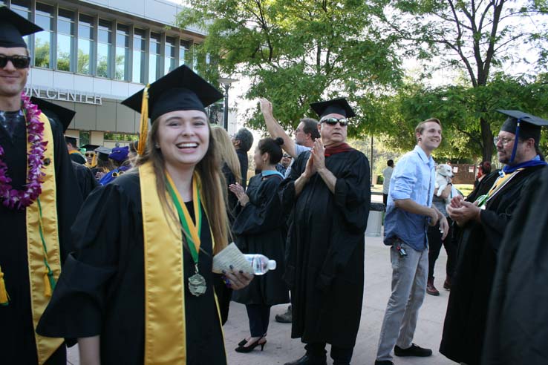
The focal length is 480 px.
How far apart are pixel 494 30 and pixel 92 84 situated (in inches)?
779

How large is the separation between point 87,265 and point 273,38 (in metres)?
12.9

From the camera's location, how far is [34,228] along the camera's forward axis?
8.36 feet

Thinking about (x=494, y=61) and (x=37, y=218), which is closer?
(x=37, y=218)

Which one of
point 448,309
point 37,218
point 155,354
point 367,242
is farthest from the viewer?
point 367,242

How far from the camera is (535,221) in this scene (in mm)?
1148

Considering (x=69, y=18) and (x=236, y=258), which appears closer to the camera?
(x=236, y=258)

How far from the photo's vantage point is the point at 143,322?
196 cm

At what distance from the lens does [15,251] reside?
2.49 m

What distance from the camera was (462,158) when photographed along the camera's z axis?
131 feet

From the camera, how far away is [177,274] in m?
2.01

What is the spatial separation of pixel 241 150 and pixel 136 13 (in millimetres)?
21441

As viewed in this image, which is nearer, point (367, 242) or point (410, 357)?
point (410, 357)

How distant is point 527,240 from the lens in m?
1.14

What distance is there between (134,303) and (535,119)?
3426 millimetres

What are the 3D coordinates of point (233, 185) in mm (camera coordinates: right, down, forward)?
(-436, 28, 5137)

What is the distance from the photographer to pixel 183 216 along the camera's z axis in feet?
7.06

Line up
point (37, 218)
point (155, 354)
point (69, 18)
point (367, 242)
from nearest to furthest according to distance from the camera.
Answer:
point (155, 354) → point (37, 218) → point (367, 242) → point (69, 18)

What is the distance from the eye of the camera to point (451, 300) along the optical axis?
397 cm

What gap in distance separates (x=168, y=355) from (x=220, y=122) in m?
17.0

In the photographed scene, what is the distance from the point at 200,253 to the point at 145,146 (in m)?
0.56

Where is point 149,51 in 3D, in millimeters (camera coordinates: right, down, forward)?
(-6955, -7329, 26688)

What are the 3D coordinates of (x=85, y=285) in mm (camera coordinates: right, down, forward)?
(-741, 403, 1870)
